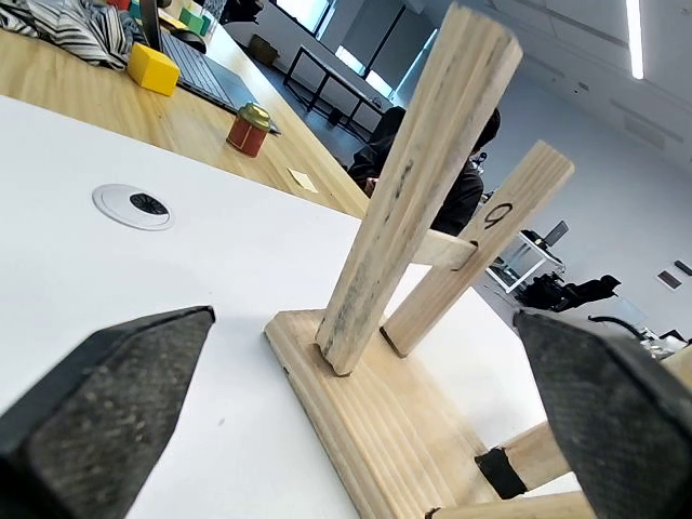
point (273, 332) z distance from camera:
9.9 in
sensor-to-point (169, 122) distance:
18.2 in
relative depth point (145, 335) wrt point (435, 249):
-6.4 in
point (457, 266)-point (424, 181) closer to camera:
point (424, 181)
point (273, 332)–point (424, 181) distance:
6.2 in
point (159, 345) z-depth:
2.8 in
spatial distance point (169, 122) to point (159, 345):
20.1 in
